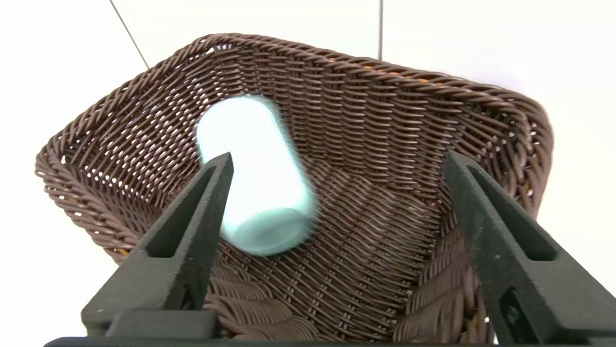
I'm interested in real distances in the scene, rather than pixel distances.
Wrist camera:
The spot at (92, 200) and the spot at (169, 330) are sixteen centimetres apart.
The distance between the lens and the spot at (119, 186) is twenty-six centimetres.
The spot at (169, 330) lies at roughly six centimetres from the camera.
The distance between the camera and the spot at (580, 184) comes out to nineteen centimetres.
